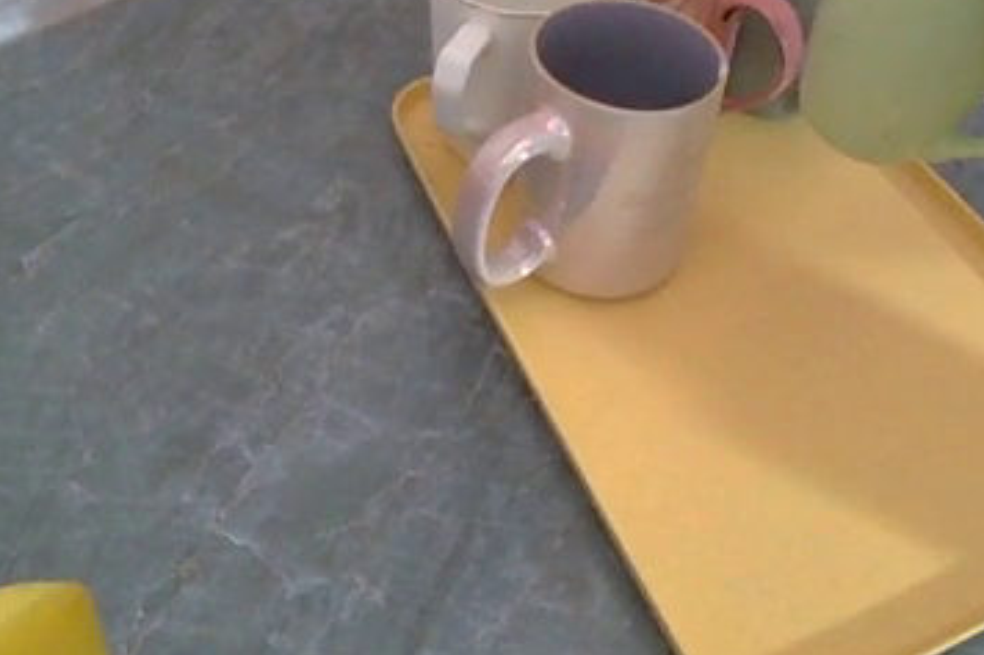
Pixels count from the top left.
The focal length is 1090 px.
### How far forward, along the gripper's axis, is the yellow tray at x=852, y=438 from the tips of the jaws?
0.318 metres

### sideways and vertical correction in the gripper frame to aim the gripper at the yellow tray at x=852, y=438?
0.095 metres to the right / 0.229 metres down

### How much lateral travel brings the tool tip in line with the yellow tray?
0.095 metres to the right

